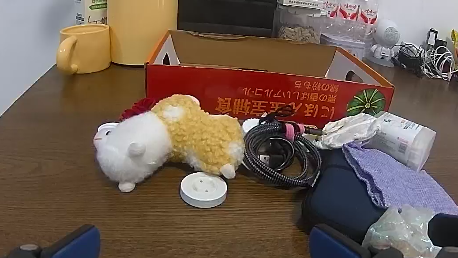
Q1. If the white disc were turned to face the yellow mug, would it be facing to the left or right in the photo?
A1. left

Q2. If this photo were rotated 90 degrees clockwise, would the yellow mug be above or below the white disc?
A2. above

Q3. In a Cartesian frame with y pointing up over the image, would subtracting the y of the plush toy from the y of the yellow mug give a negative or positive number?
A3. positive

